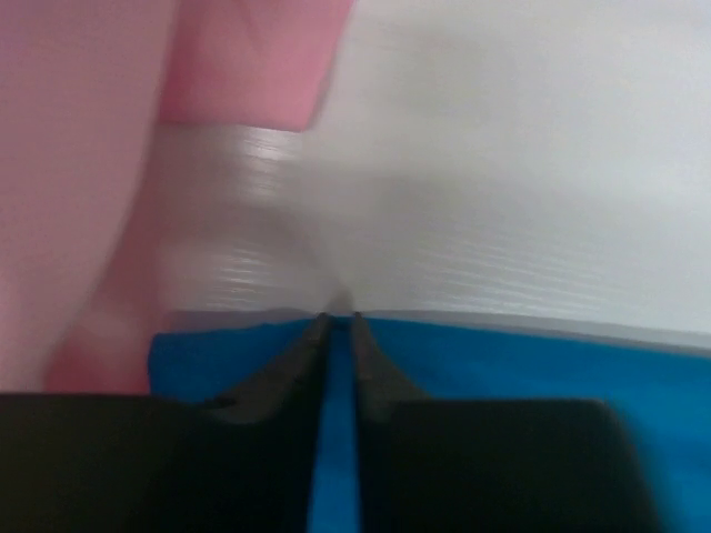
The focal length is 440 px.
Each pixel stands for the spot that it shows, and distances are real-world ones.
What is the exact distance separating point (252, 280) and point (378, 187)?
51mm

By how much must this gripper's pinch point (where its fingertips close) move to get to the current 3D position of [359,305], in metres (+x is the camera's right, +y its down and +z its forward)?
(0.007, -0.005, 0.001)

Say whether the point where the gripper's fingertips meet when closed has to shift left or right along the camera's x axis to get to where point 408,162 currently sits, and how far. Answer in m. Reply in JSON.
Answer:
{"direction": "right", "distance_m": 0.022}

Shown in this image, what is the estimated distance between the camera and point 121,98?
118 millimetres

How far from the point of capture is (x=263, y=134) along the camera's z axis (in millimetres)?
130

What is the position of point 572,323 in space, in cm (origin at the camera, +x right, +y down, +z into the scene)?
(7.9, 1.9, 15.8)

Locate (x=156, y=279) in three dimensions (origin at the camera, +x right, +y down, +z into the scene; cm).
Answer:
(-6.5, 0.3, 14.2)

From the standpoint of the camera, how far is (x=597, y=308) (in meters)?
0.157

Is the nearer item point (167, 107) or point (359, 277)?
point (167, 107)

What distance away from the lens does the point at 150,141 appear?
0.421 feet

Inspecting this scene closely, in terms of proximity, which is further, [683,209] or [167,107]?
[683,209]

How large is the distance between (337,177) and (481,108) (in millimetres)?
49

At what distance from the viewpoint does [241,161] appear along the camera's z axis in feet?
0.435

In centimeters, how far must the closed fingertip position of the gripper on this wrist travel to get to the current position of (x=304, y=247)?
2.7

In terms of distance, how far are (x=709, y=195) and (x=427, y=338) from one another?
0.107m

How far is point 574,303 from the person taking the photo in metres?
0.156

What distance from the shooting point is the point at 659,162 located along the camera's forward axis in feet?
0.463

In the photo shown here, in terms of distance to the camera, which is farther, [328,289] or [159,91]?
[328,289]

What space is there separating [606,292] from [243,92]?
0.138 m

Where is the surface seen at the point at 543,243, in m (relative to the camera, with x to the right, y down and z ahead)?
(0.064, -0.009, 0.147)

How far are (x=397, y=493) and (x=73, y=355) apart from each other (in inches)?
6.12

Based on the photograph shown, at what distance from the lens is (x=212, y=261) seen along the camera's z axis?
0.465 ft

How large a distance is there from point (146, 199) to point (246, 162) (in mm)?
33

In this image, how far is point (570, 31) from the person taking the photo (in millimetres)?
127

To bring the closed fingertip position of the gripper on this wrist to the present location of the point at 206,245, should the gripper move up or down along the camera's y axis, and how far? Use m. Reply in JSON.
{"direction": "up", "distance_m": 0.025}
